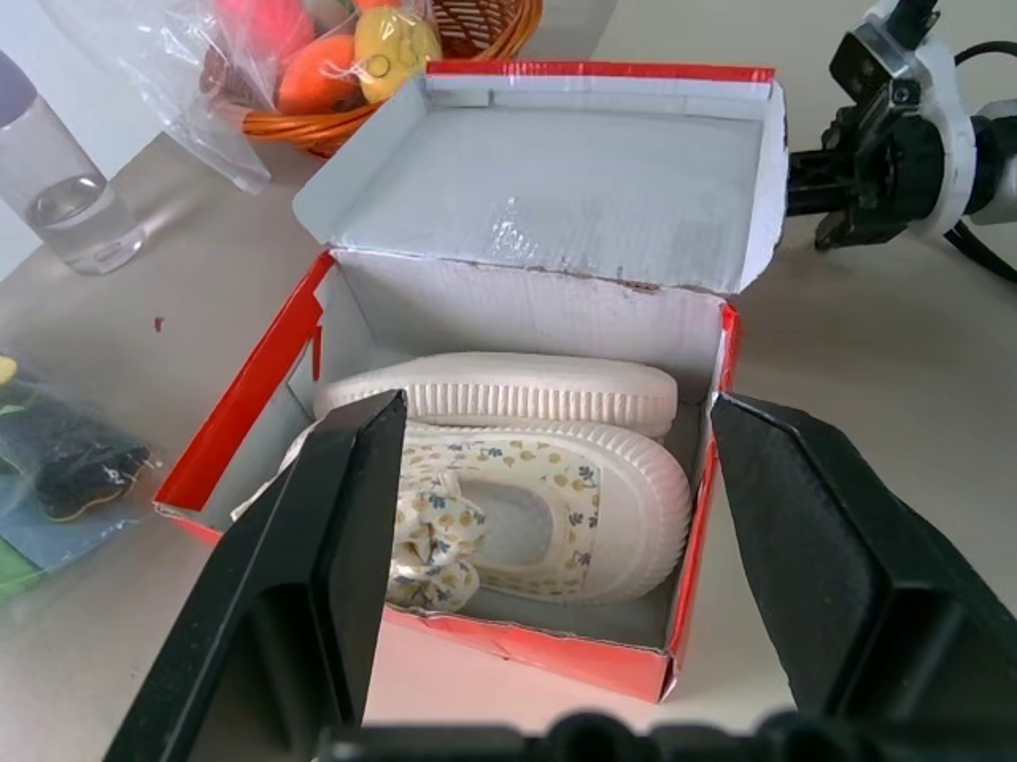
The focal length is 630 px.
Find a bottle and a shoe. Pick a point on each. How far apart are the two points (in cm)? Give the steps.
Bottle: pixel (54, 189), depth ≈ 40.9 cm
Shoe: pixel (471, 388), depth ≈ 27.1 cm
Difference in the image plane ≈ 31.3 cm
Depth difference = 40.9 - 27.1 = 13.8 cm
Straight-line distance = √(difference in the image plane² + depth difference²) = √(31.3² + 13.8²) = 34.2 cm
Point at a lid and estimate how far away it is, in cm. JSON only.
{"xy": [820, 532], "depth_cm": 7.0}
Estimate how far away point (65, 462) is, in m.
0.303
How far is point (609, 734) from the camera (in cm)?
5.4
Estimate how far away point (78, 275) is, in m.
0.462
